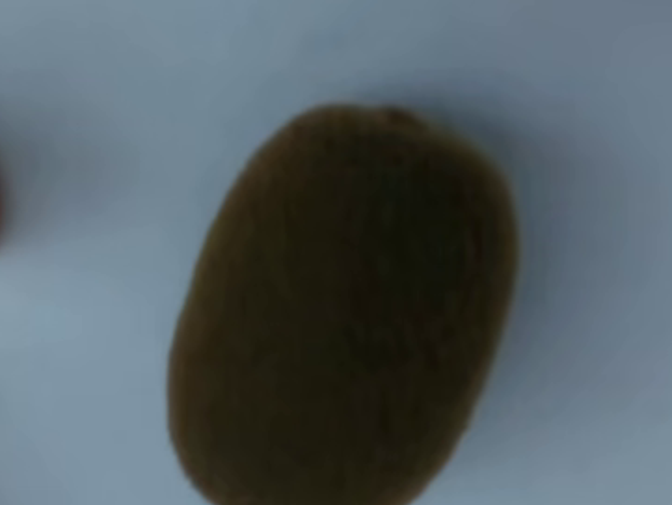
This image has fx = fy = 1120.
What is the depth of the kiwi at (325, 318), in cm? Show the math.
Actual size ≈ 5.3 cm
Edge pixels: (194, 269), (485, 378)
Apparent size = √((485 - 194)² + (378 - 269)²) = 311 px
Depth = focal length · actual size / apparent size = 1120 · 5.3 / 311 = 19.1 cm
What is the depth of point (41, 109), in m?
0.230
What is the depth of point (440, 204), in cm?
18.2
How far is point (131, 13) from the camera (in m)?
0.225
